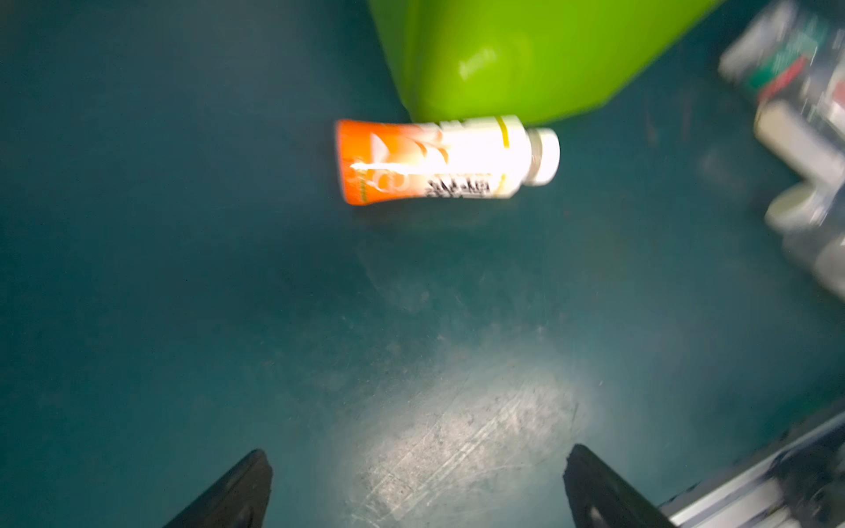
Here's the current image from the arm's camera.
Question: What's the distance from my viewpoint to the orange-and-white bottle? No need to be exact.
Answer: About 23 cm.

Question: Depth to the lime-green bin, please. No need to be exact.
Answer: About 20 cm.

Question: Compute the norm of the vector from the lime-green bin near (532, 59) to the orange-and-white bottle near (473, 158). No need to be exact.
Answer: About 7 cm.

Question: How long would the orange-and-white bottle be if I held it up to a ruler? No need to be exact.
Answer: About 18 cm.

